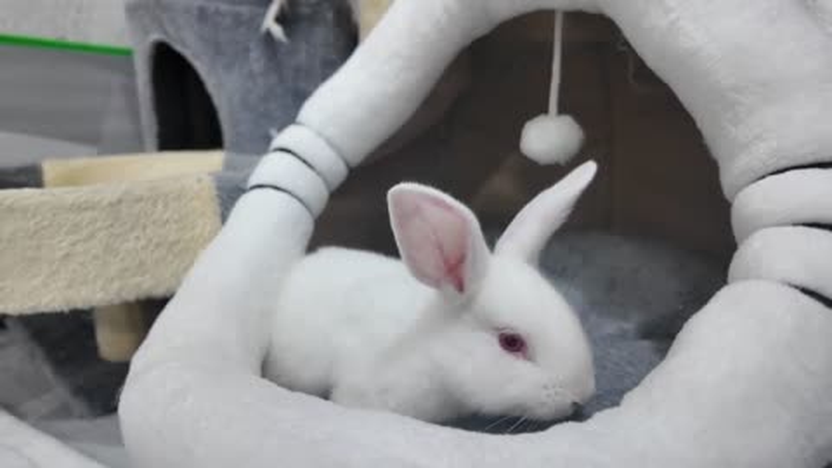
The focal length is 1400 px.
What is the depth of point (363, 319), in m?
0.825
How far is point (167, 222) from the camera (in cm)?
90.1
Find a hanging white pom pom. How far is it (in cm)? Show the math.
Pixel: (553, 125)
Endpoints: (550, 163), (560, 13)
Span in pixels = √((560 − 550)² + (163 − 13)²) = 150 px
Real span ≈ 9.5 cm
Distance from the camera = focal length × real span / span in pixels = 1400 × 9.5 / 150 = 88.7 cm
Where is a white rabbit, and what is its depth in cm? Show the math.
Pixel: (437, 316)
Endpoints: (274, 333), (565, 305)
Span in pixels = √((565 − 274)² + (333 − 305)²) = 292 px
Real span ≈ 16.5 cm
Distance from the camera = focal length × real span / span in pixels = 1400 × 16.5 / 292 = 79.1 cm
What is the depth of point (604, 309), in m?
0.951
